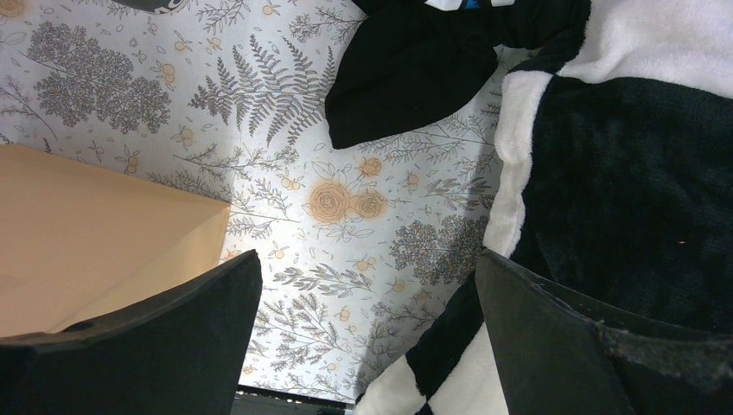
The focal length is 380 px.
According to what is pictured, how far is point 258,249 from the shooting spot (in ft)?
1.294

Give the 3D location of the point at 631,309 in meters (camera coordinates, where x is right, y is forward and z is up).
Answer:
(0.166, 0.235, -0.062)

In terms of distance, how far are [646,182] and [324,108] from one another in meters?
0.267

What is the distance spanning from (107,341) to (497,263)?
4.24 inches

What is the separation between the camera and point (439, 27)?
0.324 metres

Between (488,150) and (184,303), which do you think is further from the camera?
(488,150)

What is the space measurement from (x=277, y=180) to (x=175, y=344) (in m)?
0.304

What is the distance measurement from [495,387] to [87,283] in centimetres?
26.9

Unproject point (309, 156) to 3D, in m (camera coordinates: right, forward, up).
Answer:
(-0.060, 0.374, 0.055)

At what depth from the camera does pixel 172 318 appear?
0.084 metres

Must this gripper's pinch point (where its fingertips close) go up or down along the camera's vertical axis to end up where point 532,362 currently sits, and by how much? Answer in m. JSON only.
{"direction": "down", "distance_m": 0.021}

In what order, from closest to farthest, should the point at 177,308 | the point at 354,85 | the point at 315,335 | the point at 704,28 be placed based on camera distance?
the point at 177,308, the point at 704,28, the point at 354,85, the point at 315,335

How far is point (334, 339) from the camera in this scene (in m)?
0.425

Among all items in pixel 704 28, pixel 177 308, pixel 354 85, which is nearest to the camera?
pixel 177 308

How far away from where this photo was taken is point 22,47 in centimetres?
33.6

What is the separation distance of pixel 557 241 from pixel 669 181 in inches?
2.80

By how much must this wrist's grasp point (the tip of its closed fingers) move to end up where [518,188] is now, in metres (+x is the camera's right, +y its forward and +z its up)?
(0.113, 0.134, 0.036)

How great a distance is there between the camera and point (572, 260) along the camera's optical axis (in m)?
0.246

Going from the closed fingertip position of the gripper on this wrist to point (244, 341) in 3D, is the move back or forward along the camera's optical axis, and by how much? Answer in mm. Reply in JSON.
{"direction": "back", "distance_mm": 19}

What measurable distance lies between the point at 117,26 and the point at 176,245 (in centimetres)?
22.6

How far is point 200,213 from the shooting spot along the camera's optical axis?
0.326m

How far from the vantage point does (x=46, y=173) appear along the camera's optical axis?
0.984 feet

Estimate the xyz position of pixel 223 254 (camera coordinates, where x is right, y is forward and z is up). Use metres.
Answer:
(-0.154, 0.392, -0.045)

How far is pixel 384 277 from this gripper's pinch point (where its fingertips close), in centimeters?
26.7

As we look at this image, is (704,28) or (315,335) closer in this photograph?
(704,28)

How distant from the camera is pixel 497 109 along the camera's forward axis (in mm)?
374

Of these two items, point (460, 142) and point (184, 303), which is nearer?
point (184, 303)
